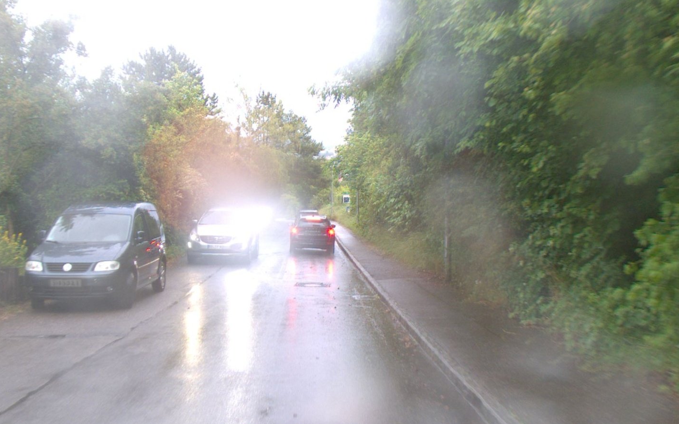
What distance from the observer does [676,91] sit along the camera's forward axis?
21.5 feet

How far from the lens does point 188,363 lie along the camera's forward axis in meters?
8.05

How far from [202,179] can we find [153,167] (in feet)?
15.0

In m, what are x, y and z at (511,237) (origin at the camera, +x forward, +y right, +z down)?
(11.48, 2.56, 0.36)

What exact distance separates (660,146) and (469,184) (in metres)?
7.02

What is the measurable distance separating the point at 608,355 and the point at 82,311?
330 inches

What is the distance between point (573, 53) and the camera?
7.97 metres

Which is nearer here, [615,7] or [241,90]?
[615,7]

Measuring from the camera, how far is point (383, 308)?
13.6 meters

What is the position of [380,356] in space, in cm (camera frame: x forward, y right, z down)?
(872, 47, 157)

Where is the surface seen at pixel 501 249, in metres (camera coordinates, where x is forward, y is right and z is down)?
(12.04, 2.53, 0.56)

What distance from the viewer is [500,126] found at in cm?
1037

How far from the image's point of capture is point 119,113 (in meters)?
18.2

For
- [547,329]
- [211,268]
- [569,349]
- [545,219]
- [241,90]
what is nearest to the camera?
[569,349]

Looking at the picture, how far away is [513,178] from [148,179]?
11.9m

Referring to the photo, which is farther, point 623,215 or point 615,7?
point 623,215

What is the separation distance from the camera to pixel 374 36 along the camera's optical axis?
1078cm

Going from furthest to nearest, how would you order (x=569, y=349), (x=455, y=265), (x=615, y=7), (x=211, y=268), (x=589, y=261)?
1. (x=211, y=268)
2. (x=455, y=265)
3. (x=589, y=261)
4. (x=569, y=349)
5. (x=615, y=7)

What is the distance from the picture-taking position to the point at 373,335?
33.6ft

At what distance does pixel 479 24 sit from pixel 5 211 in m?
13.1

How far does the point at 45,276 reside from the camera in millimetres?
12594

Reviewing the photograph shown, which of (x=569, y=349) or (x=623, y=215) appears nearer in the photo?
(x=569, y=349)

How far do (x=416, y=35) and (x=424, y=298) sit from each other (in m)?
5.44
